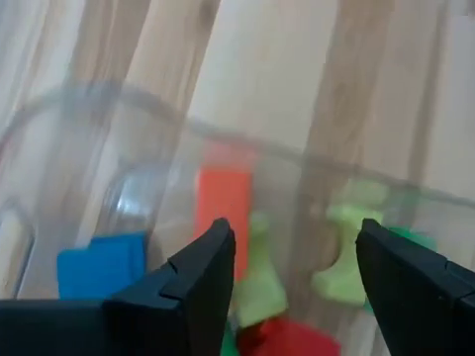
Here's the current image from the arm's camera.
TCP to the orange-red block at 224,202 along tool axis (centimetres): 8.2
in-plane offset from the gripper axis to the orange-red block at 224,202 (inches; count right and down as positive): (-1.4, 0.9)
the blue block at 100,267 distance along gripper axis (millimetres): 56
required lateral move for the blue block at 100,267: left
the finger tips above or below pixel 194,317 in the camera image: above
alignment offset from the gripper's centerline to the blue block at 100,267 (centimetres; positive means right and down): (-10.4, 5.2)
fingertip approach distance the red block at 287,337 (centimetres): 5.0
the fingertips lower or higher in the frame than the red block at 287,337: higher
